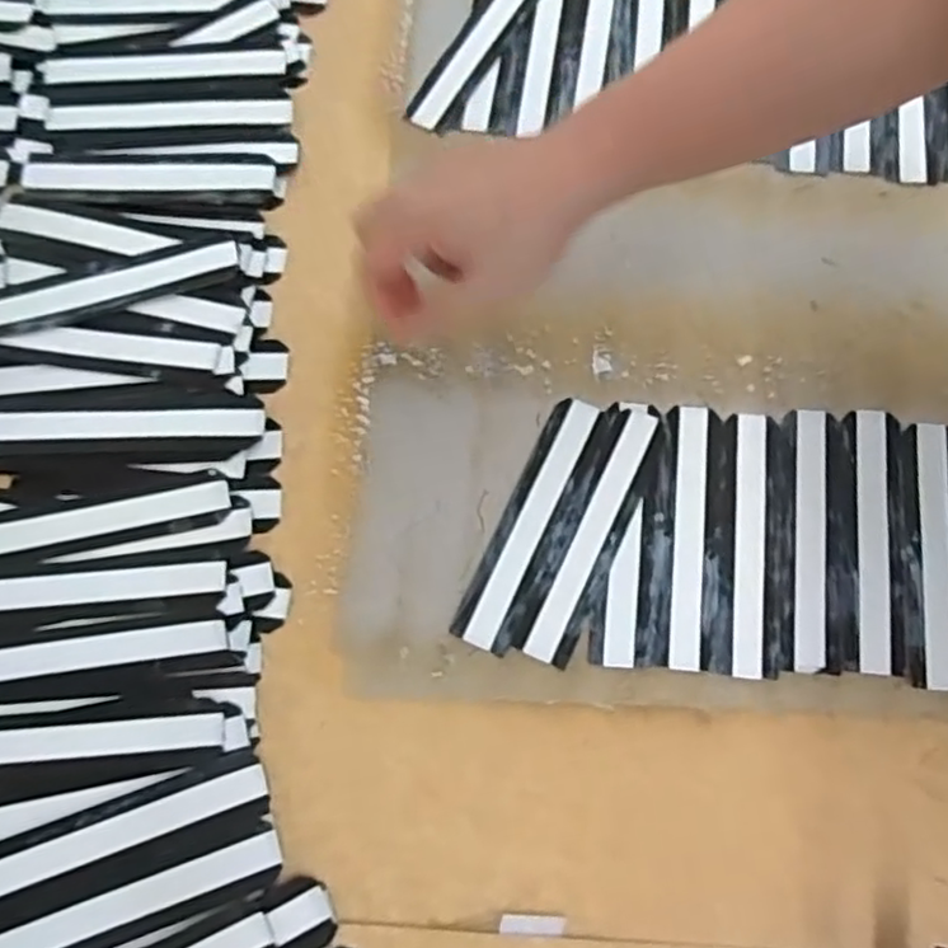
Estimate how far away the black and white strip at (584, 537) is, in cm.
42.1
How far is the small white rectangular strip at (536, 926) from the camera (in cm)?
37.8
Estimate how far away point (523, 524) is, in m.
0.421
